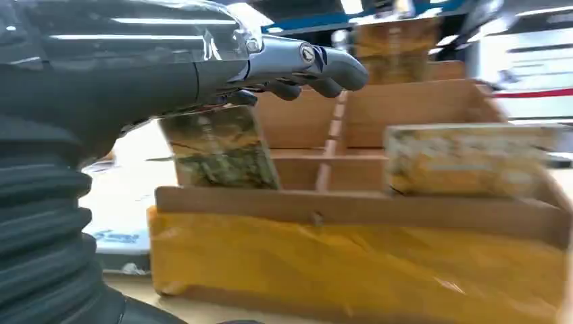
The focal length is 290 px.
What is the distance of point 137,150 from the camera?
607mm

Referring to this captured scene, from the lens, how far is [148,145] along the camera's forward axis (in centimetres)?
62.7

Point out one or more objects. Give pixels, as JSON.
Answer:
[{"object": "card", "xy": [219, 149]}]
